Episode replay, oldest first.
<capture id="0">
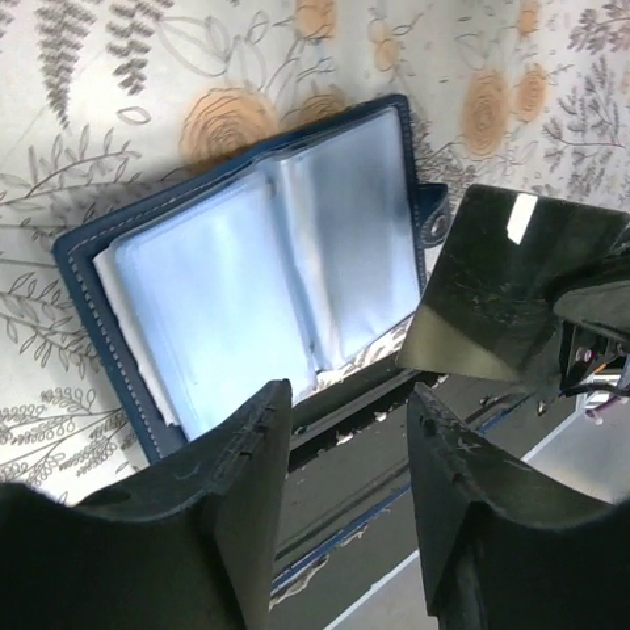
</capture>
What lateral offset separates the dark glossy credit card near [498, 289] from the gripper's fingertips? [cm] Right by 5.1 centimeters.
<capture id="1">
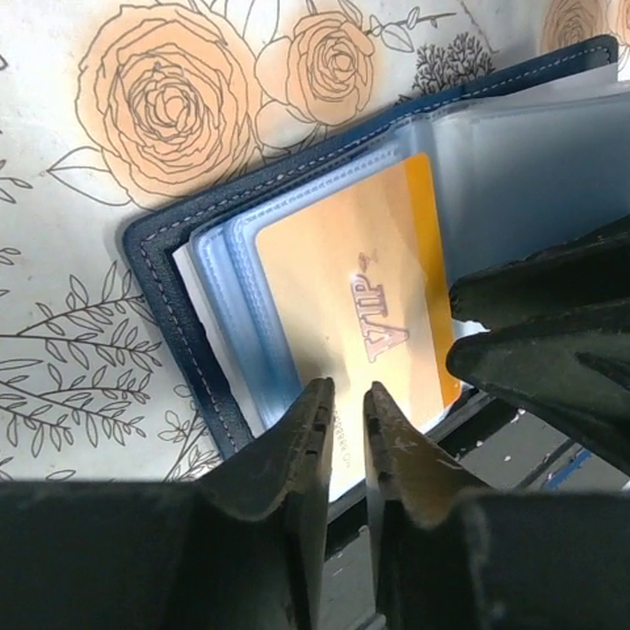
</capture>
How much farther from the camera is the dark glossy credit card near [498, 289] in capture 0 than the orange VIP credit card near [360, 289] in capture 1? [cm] 4.5 centimeters.
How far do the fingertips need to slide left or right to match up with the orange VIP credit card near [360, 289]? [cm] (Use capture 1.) Right by 0.4 centimeters.
